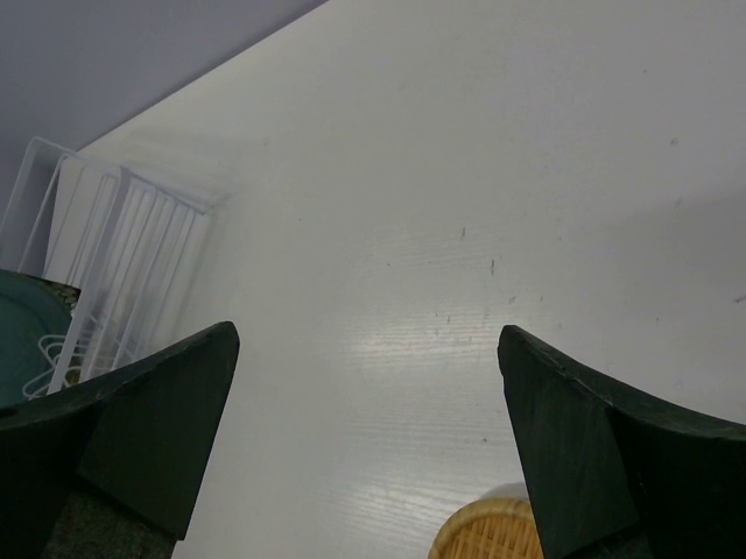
Determine whether the woven plate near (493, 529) is within 350 mm of the end-effector fingertips. Return a boolean.
Answer:
true
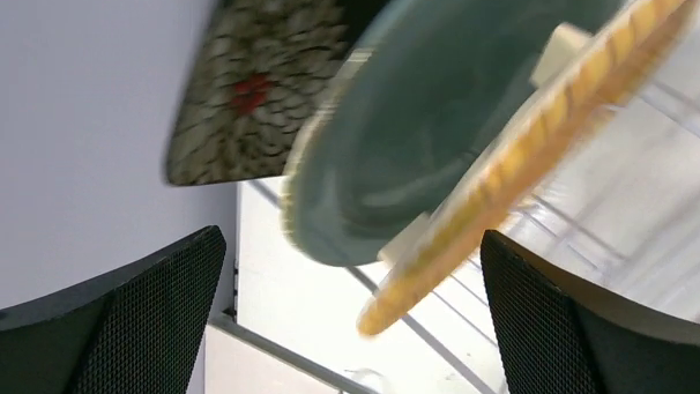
Determine whether the orange-yellow woven plate near (609, 69) is within 60 mm of the end-effector fingertips. Return a boolean.
Answer:
false
